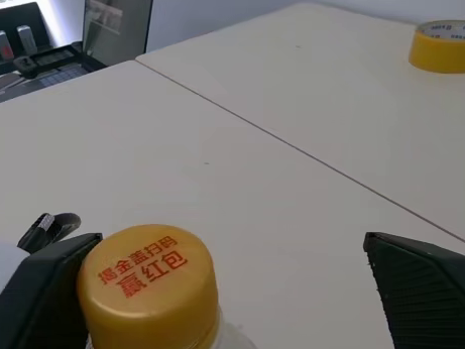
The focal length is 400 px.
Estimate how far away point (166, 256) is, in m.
0.082
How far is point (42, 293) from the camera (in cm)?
6.9
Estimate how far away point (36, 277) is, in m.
0.073
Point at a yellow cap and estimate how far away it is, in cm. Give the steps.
Position in the image: (148, 298)
Edges: (86, 321), (215, 282)
Apparent size = sqrt((215 - 86)^2 + (321 - 282)^2) = 135 px
True size ≈ 2.6 cm
Distance = focal length * true size / apparent size = 400 * 2.6 / 135 = 7.7 cm
